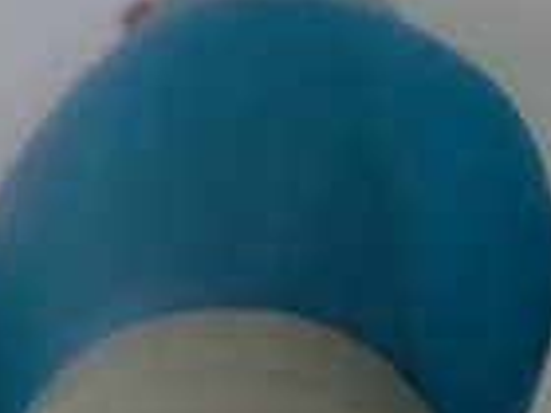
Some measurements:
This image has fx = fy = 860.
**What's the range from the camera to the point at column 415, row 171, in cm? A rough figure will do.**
6 centimetres from the camera.

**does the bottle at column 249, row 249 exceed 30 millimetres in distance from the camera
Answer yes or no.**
Yes

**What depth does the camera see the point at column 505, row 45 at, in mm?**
The point at column 505, row 45 sits about 222 millimetres away.

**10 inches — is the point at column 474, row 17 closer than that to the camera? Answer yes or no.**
Yes

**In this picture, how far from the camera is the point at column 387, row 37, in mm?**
The point at column 387, row 37 sits about 66 millimetres away.

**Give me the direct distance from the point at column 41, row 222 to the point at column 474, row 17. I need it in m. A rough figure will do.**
approx 0.18 metres

